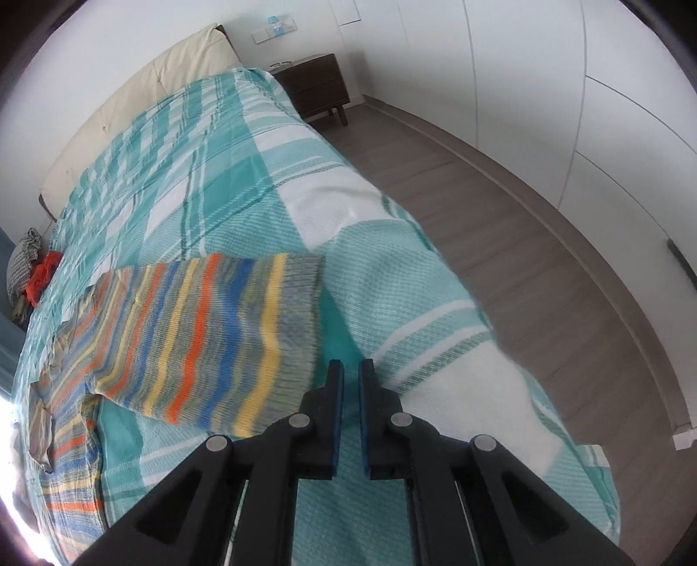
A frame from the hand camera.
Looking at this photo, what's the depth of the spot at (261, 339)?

13.0 centimetres.

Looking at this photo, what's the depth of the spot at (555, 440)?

8.2 centimetres.

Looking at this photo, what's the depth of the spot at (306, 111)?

114.7 centimetres.

